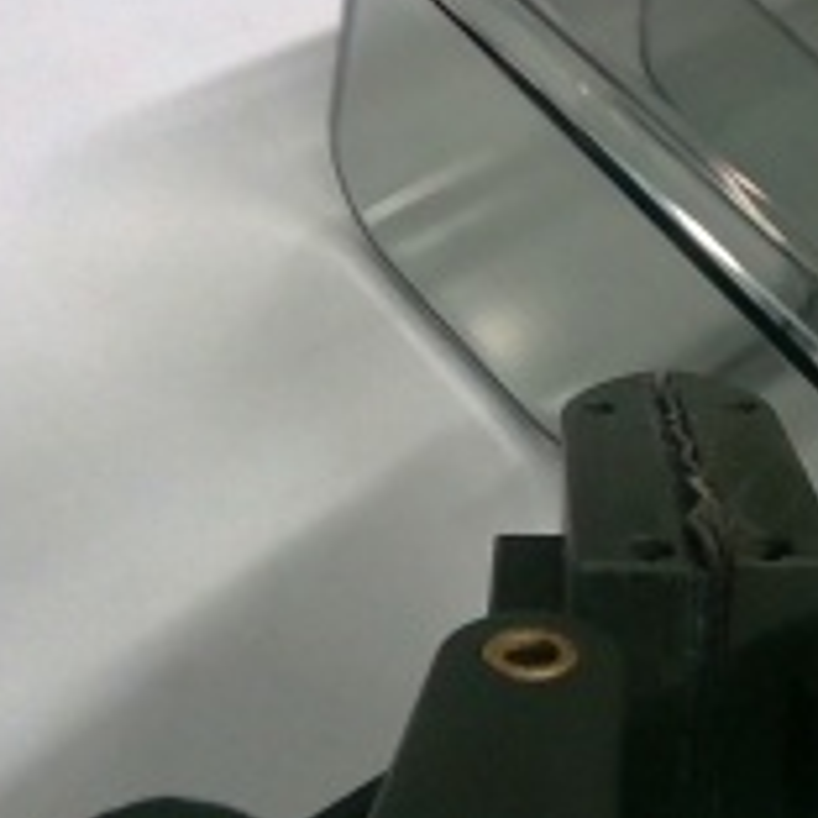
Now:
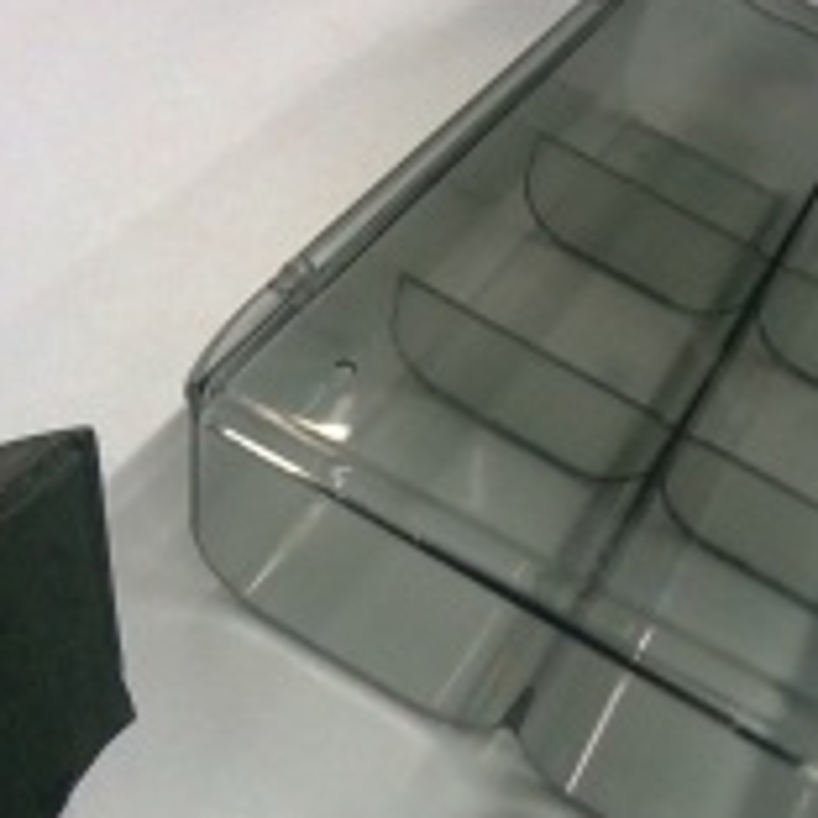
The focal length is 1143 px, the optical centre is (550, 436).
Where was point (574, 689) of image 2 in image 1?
moved
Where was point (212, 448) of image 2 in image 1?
moved
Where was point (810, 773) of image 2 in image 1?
moved
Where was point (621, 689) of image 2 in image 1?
moved
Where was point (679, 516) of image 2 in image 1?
moved
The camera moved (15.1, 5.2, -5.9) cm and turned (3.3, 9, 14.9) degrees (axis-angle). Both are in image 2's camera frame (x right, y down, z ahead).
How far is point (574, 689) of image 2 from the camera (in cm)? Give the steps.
In image 1: it moved, so can't triangulate
Estimated depth ≈ 16.2 cm
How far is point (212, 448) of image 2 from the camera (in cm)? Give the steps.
In image 1: it moved, so can't triangulate
Estimated depth ≈ 16.2 cm
